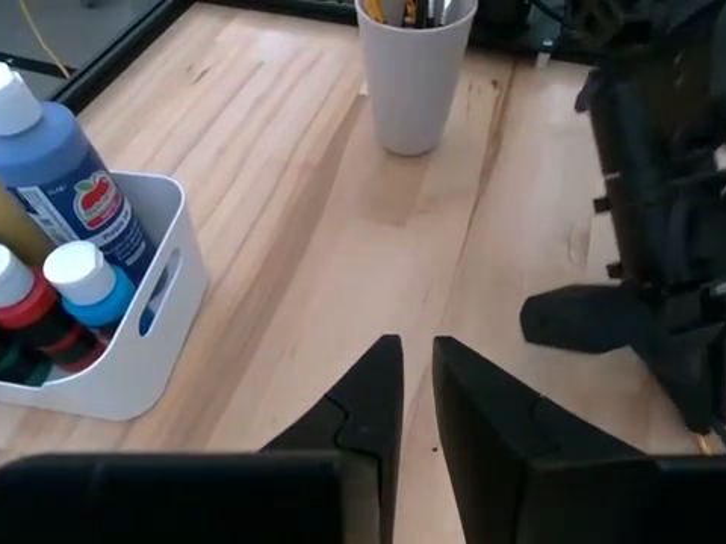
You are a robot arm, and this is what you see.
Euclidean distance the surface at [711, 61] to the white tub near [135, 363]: 30.1 centimetres
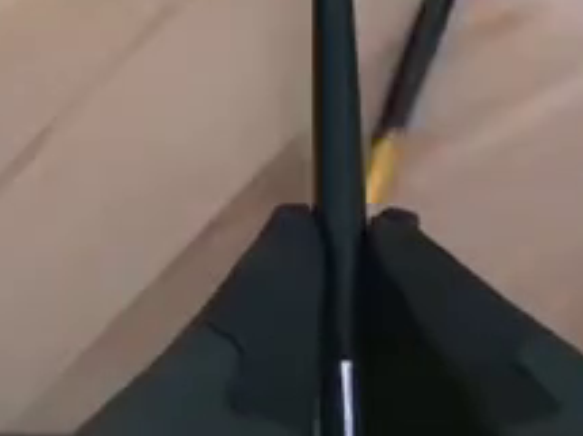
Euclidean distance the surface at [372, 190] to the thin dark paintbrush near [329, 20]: 2.5 centimetres
